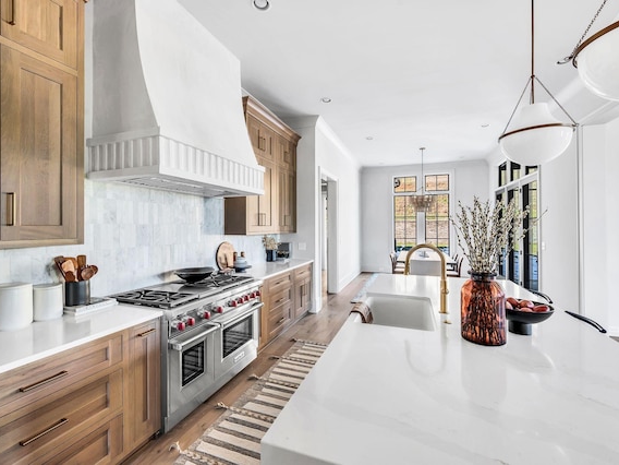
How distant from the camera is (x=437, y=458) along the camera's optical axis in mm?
654

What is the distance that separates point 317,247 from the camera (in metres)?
4.95

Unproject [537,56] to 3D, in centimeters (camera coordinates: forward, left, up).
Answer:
(316, -225, 174)

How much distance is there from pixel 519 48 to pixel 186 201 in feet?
11.4

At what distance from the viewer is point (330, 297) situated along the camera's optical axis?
594 cm

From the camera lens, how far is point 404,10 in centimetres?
245

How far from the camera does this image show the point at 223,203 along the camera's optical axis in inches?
140

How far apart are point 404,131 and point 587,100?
2.52 m

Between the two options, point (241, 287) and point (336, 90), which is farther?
point (336, 90)

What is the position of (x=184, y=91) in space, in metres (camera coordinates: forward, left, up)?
(2.27, 0.93, 1.05)

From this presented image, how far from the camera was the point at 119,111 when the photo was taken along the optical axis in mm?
2059

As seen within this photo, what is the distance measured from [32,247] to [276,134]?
313cm

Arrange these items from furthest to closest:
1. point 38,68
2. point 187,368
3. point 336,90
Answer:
1. point 336,90
2. point 187,368
3. point 38,68

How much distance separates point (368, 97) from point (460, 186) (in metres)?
5.29

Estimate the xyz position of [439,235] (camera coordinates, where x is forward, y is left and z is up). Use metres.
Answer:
(8.58, -3.53, -0.07)

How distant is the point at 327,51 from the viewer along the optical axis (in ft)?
9.90

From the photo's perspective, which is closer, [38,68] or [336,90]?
[38,68]

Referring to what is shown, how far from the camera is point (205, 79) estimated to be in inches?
99.6

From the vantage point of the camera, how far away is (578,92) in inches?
147

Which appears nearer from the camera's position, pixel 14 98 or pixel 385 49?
pixel 14 98

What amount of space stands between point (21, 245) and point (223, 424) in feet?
5.43

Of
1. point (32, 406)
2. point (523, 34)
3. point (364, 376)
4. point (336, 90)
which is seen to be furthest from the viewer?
point (336, 90)

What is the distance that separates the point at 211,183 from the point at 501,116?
15.3 feet
